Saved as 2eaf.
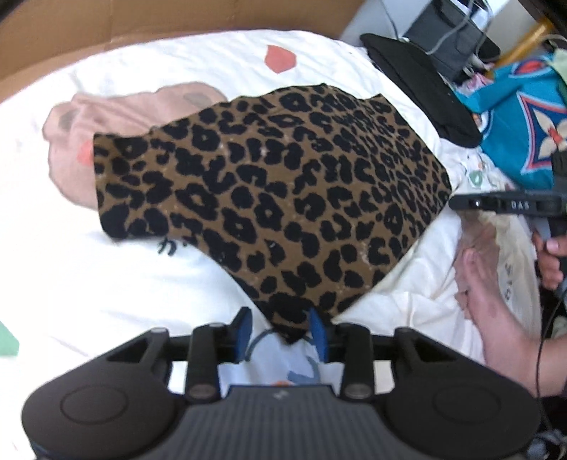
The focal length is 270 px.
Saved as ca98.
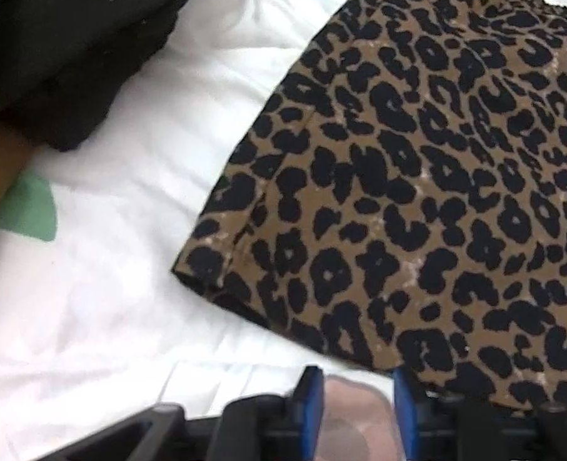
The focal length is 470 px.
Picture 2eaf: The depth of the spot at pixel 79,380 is 48 mm.
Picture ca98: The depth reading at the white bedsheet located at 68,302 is 187 mm.
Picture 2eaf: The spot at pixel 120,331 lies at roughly 140 mm from the camera.
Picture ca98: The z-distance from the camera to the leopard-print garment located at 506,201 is 245 mm.
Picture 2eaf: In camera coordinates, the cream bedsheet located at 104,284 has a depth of 148 mm.
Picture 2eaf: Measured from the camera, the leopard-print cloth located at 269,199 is 189 mm away.
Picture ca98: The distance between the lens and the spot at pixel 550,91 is 277 mm.
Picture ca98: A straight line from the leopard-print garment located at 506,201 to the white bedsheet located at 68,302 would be 236 mm long.
